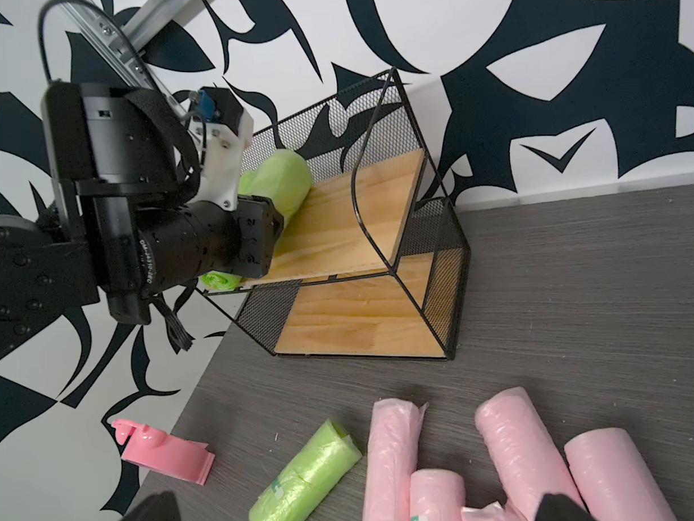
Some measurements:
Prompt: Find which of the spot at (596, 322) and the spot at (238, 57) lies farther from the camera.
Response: the spot at (238, 57)

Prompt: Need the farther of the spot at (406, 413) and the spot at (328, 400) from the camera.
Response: the spot at (328, 400)

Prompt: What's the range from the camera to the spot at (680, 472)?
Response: around 26.8 centimetres

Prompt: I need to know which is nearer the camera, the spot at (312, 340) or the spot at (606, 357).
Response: the spot at (606, 357)

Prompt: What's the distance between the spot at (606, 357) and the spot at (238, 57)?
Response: around 60.0 centimetres

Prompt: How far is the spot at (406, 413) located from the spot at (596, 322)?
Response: around 21.3 centimetres

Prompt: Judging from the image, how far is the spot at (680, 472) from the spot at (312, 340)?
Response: around 42.8 centimetres

